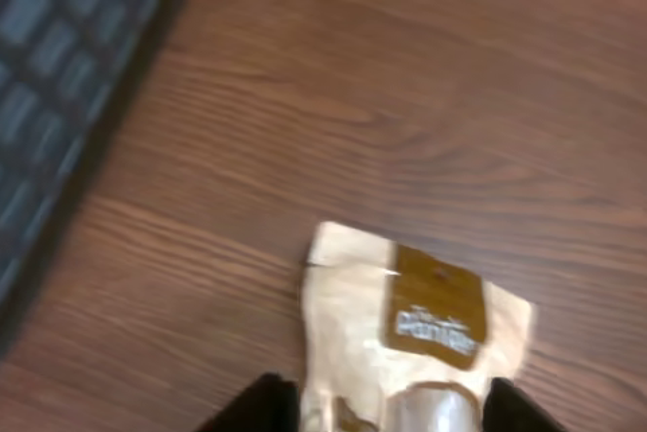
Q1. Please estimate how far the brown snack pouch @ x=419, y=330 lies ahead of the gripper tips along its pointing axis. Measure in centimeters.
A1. 11.7

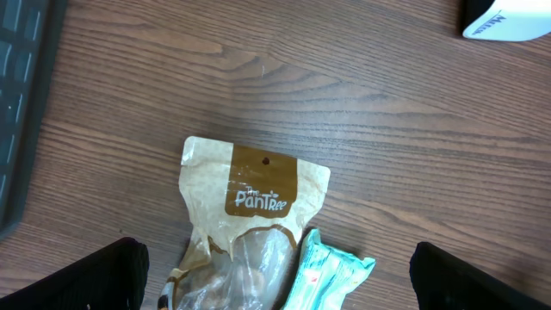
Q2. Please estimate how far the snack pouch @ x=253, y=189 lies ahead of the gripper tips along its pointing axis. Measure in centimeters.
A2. 14.2

